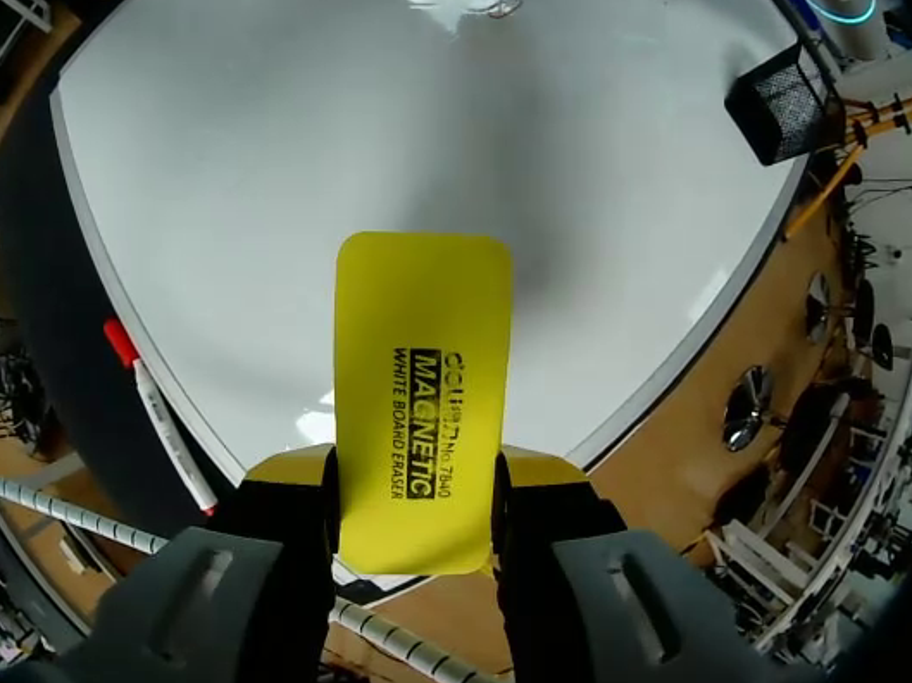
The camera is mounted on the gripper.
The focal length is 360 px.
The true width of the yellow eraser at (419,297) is 0.04 m.
